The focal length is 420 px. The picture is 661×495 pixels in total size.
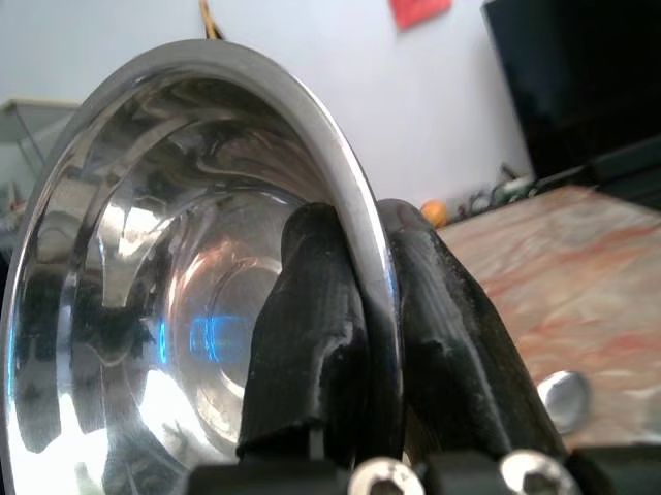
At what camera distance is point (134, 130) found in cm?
12.5

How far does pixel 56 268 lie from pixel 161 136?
6.2 centimetres

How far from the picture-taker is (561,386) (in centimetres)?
31.8

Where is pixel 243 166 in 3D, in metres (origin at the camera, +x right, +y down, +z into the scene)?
(-0.026, -0.023, 0.128)

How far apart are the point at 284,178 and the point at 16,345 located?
10.8 cm

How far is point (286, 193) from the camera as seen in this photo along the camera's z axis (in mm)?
123

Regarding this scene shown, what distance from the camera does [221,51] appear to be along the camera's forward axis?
0.081m

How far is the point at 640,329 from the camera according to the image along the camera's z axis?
1.220 ft

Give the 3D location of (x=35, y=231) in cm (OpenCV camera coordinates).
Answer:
(-9.6, -0.3, 13.5)

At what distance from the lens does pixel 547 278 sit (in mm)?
538

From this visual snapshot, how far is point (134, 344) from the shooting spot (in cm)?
15.2

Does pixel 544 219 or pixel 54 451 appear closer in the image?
pixel 54 451

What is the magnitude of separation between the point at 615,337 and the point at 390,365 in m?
0.411

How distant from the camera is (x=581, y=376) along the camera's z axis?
1.044 ft

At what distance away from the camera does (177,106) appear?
11.5 cm

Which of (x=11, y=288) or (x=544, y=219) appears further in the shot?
(x=544, y=219)

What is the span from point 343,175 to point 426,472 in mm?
45

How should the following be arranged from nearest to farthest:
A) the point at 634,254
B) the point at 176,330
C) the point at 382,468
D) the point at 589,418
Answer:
1. the point at 382,468
2. the point at 176,330
3. the point at 589,418
4. the point at 634,254

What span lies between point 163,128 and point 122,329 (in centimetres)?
7.6

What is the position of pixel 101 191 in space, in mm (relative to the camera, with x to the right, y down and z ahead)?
(-76, -17, 139)

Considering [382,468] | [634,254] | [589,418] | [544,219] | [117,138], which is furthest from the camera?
[544,219]

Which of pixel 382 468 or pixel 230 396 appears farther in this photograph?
pixel 230 396

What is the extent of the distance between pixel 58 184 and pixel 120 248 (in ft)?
0.095
